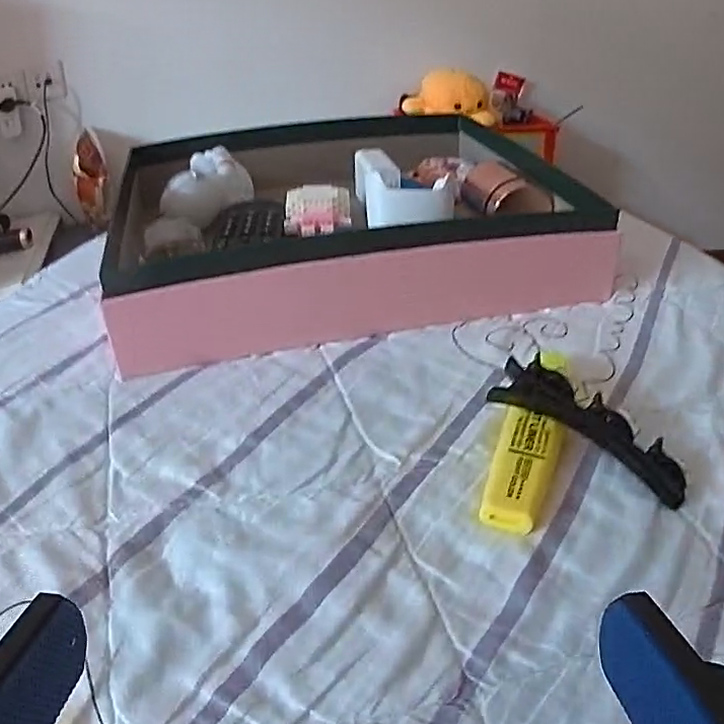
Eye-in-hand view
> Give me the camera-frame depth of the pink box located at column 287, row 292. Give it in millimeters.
299mm
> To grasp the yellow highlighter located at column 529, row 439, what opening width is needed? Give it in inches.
1.0in
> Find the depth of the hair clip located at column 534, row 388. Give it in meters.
0.249m
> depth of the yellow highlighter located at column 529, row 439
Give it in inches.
9.5in
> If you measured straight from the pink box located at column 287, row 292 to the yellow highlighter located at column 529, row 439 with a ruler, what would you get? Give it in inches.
5.3in
